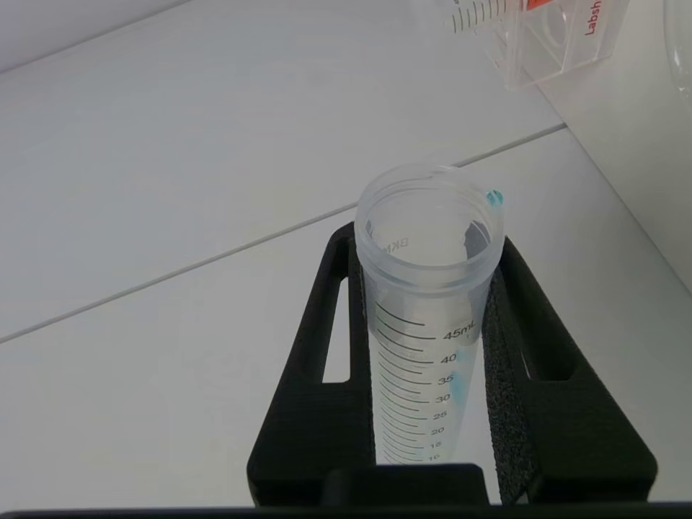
From the lens, the emptied graduated test tube at [425, 302] is about 10 centimeters away.
In this image, the depth of point [440, 405] is roughly 13 centimeters.
A straight line from point [14, 327] to the emptied graduated test tube at [425, 302] would be 48 centimeters long.
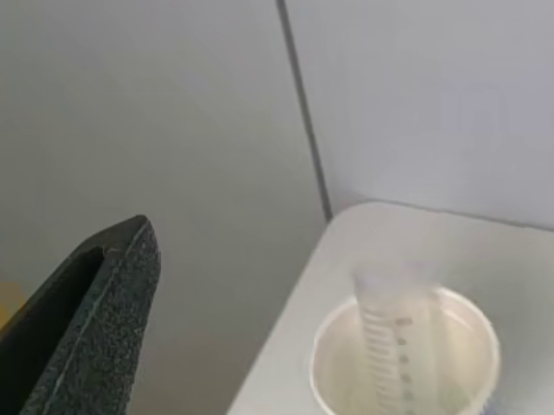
From the lens, the empty test tube at [400, 344] is about 38 centimeters away.
In this image, the depth of point [412, 360] is roughly 38 centimeters.
A straight line from point [428, 182] to the empty test tube at [400, 344] would be 17 centimeters long.
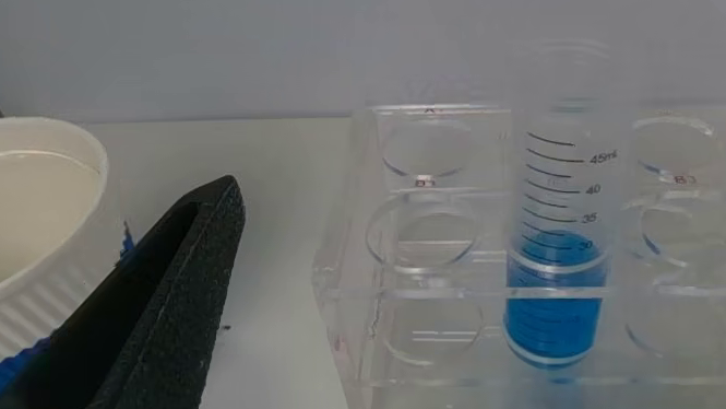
From the lens, the blue tube at [558, 267] is about 18 centimeters away.
In this image, the depth of point [310, 381] is roughly 26 centimeters.
A straight line from point [605, 353] to the blue tube at [558, 267] would be 7 centimeters long.
